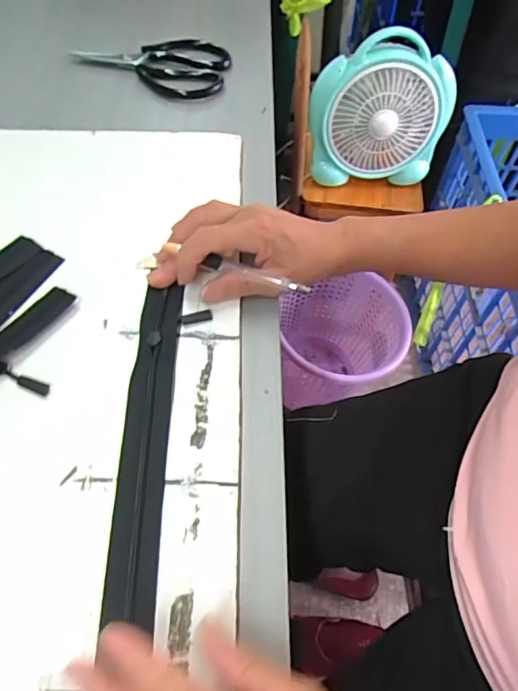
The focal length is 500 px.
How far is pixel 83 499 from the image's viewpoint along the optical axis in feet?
1.043

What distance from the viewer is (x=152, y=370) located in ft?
1.178

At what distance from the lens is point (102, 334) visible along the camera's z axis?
0.382 meters

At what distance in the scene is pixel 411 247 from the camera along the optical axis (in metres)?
0.407

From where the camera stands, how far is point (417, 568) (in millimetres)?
471

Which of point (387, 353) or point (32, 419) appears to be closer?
point (32, 419)

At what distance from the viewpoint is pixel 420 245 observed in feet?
1.332

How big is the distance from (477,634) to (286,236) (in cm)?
31.7

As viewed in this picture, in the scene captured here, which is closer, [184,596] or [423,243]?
[184,596]

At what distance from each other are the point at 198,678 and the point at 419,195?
897mm

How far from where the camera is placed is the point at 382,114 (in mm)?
822

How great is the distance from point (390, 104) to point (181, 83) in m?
0.409

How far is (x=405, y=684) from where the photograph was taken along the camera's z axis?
0.435 metres

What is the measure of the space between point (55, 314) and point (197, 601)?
0.232 m

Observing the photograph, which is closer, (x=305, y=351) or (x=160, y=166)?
(x=160, y=166)

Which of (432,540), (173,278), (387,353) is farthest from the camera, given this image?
(387,353)

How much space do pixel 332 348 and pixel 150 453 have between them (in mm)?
903

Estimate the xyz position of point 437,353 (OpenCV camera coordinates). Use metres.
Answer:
(0.414, 0.018, 1.152)

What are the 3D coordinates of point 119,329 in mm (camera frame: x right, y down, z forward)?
(-108, -12, 385)

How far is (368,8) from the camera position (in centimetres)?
160.4

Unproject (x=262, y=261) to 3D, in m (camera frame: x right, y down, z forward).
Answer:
(0.003, -0.065, 0.388)

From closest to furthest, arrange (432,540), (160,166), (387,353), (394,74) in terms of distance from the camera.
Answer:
1. (432,540)
2. (160,166)
3. (394,74)
4. (387,353)

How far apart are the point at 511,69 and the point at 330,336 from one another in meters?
0.746
